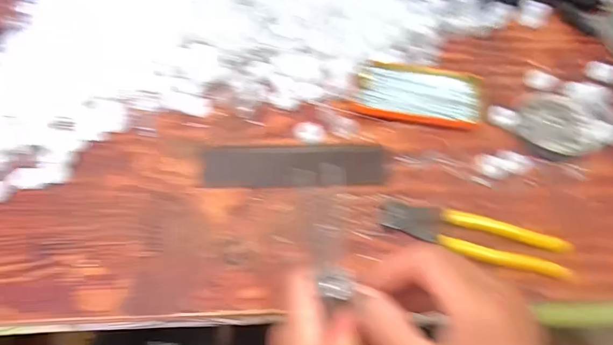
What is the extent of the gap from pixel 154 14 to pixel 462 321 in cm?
50.2

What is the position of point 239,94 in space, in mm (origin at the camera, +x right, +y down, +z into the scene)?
(-79, -92, 486)

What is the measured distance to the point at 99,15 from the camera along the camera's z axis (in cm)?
52.8

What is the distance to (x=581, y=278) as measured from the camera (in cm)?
36.6

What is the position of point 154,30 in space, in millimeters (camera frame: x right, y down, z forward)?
(-190, -178, 515)

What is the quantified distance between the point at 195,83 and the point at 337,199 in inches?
8.82

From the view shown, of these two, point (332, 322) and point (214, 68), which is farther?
point (214, 68)

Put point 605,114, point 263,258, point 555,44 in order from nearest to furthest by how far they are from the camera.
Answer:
point 263,258, point 605,114, point 555,44

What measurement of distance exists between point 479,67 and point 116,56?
0.452 meters

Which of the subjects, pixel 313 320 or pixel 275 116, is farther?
pixel 275 116

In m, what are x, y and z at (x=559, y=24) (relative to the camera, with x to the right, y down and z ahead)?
(0.339, -0.199, 0.553)

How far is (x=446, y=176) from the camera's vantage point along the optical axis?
0.431 m

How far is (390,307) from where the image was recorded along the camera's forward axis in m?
0.231

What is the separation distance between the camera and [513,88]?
1.642 feet

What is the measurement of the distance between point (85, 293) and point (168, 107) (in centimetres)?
21.8

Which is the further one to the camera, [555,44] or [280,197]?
[555,44]

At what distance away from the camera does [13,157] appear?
0.441 m

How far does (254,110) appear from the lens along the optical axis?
48.0 centimetres

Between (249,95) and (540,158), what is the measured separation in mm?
325

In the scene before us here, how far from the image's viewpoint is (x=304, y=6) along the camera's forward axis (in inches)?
20.61

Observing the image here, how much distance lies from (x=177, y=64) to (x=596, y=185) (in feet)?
1.569

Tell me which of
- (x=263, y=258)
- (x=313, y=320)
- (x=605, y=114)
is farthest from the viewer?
(x=605, y=114)

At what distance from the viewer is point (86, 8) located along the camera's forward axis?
534mm
